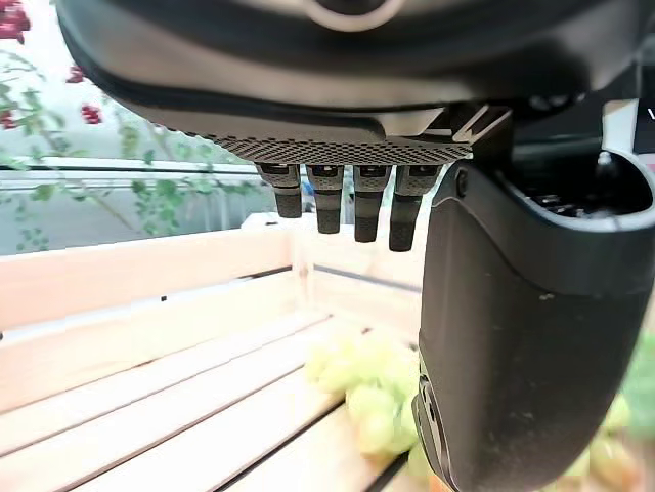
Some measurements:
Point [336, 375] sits 255 millimeters from the camera.
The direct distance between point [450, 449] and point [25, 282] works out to 351 millimeters.
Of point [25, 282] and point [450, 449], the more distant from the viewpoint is point [25, 282].
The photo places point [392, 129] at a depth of 62 millimeters.
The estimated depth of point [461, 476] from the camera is 85 millimeters.
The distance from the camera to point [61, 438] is 219 millimeters.
